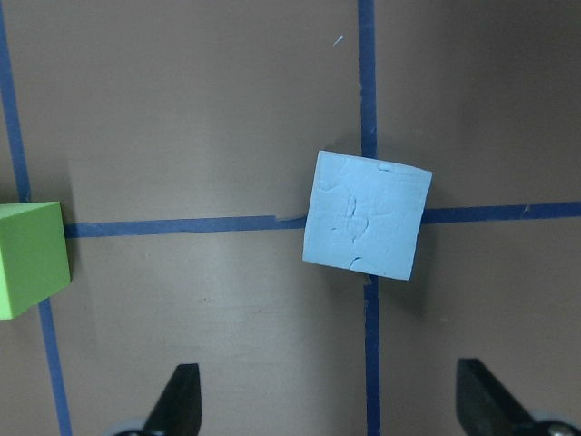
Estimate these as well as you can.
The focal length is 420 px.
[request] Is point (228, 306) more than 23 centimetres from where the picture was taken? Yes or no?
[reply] yes
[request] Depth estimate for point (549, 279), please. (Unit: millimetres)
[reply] 283 millimetres
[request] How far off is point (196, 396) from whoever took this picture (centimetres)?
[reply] 14.1 centimetres
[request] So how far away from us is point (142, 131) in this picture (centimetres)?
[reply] 28.2 centimetres
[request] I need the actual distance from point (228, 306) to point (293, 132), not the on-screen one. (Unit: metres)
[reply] 0.131 metres
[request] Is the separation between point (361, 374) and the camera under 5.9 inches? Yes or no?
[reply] no
